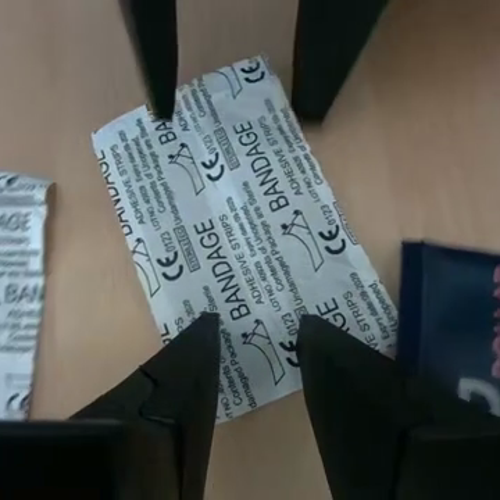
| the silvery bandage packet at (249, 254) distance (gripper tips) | 2.0 cm. |
